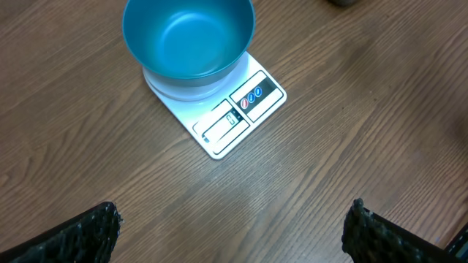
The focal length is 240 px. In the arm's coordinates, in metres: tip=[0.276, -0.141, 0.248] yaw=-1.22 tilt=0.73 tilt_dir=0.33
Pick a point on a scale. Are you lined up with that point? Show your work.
Scale: pixel (221, 109)
Spot straight below the gripper: (231, 203)
Gap right in the picture ~ -0.015 m
Gap up in the picture ~ 0.136 m
Picture right, in the arm's axes = (cos(yaw), sin(yaw)) = (cos(-1.22), sin(-1.22)) = (0.344, -0.939)
Picture up, in the arm's axes = (-sin(yaw), cos(yaw)) = (0.939, 0.344)
Move = gap right * picture right + gap up * picture up = -0.015 * (0.344, -0.939) + 0.136 * (0.939, 0.344) = (0.123, 0.061) m
New position = tip + move = (0.276, -0.141) + (0.123, 0.061) = (0.399, -0.080) m
Length of the move = sqrt(0.123**2 + 0.061**2) = 0.137 m
Lined up (within 0.02 m)? 0.137 >= 0.02, so no
